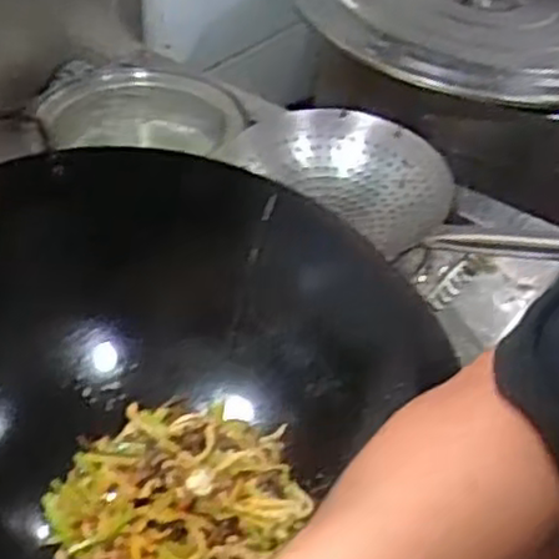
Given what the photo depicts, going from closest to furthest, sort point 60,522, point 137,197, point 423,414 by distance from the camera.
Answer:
point 423,414, point 60,522, point 137,197

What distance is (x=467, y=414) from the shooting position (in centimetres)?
39.3

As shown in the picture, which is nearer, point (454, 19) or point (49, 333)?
point (49, 333)

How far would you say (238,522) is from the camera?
750mm

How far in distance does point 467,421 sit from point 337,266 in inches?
17.84

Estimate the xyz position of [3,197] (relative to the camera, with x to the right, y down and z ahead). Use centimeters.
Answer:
(-23.4, -6.9, 74.6)

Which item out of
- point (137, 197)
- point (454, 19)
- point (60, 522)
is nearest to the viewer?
point (60, 522)

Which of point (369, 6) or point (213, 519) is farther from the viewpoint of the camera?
point (369, 6)

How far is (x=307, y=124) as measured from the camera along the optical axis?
1.259 meters

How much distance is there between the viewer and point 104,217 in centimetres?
79.4

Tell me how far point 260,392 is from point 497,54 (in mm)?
746

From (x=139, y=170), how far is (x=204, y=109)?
591 mm

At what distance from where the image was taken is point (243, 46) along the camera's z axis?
6.424ft

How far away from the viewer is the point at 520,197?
1374 mm

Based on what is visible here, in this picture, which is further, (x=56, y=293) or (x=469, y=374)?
(x=56, y=293)

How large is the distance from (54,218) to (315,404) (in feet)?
0.958

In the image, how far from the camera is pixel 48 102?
4.303ft

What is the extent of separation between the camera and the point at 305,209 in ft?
2.767

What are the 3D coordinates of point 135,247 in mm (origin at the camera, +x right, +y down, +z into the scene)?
(-131, -29, 802)

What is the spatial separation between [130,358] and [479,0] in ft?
3.262

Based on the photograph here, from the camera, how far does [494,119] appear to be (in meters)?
1.263

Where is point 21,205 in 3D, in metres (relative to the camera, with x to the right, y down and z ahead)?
(-0.221, -0.064, 0.756)

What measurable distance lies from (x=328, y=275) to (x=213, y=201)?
129mm
